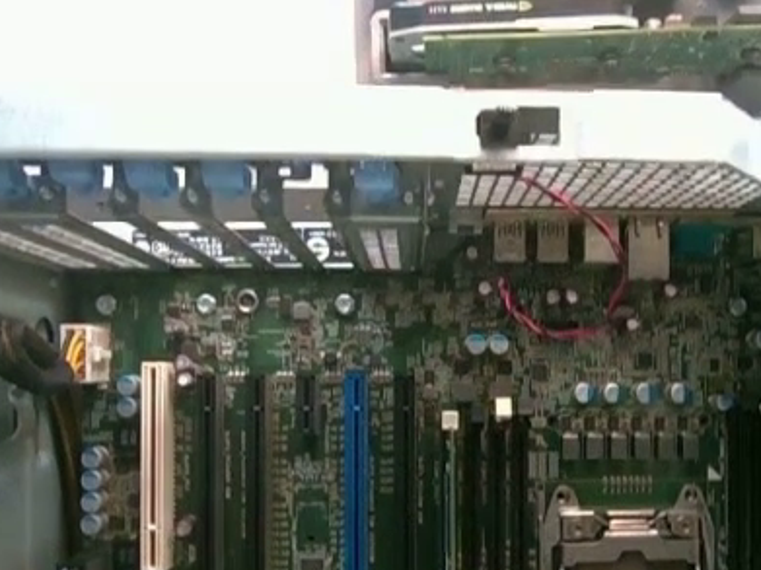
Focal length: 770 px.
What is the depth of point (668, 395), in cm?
33.2
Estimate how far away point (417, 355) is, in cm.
33.4
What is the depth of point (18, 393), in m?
0.282
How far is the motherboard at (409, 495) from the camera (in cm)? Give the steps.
Real span ≈ 27.6 cm
Edge pixels: (87, 534), (726, 457)
Span in pixels = √((726 − 87)² + (534 − 457)²) = 644 px
Distance = focal length × real span / span in pixels = 770 × 27.6 / 644 = 33.0 cm
